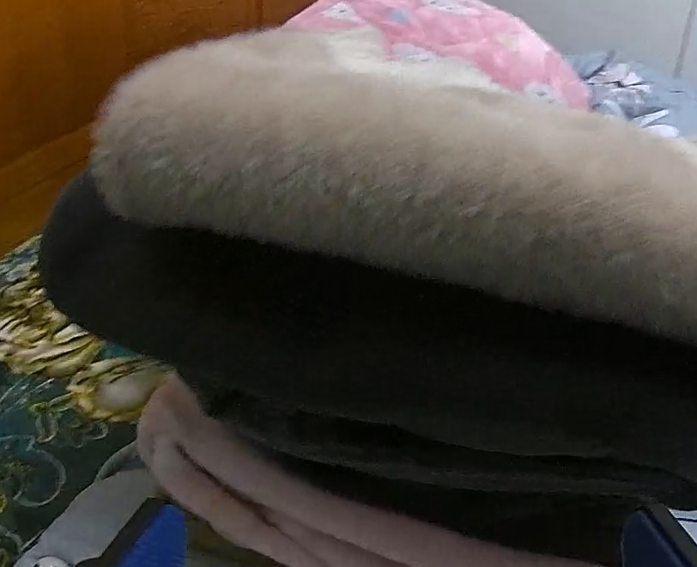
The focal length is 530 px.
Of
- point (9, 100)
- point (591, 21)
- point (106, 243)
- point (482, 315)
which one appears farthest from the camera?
point (591, 21)

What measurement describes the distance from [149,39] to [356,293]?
0.81 metres

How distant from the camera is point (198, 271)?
0.18 metres

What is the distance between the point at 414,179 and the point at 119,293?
0.13 m

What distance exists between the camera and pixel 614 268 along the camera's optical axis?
0.428 ft

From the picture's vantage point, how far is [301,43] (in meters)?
0.26

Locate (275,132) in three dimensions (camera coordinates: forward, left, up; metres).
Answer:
(0.156, 0.022, 0.046)

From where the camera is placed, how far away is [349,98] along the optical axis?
161mm

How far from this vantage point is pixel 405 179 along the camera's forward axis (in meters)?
0.14

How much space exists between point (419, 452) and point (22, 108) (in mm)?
719

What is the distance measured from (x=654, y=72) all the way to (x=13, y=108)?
114.3 centimetres

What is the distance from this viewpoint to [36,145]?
0.66 meters

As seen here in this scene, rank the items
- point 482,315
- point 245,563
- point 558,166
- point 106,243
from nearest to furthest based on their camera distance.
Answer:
point 558,166 < point 482,315 < point 106,243 < point 245,563

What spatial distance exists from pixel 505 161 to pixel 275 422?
0.14 meters

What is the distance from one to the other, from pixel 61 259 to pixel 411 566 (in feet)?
0.71

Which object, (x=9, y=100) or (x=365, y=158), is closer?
(x=365, y=158)

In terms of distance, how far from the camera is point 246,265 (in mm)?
181

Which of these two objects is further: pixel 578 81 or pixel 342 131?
pixel 578 81

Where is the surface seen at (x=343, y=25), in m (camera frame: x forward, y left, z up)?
(0.592, 0.012, 0.315)

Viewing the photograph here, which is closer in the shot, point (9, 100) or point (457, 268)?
point (457, 268)

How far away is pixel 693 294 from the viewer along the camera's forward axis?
12.4 centimetres

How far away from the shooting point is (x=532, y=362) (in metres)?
0.15

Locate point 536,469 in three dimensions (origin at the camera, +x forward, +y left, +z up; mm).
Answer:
(182, -70, -70)
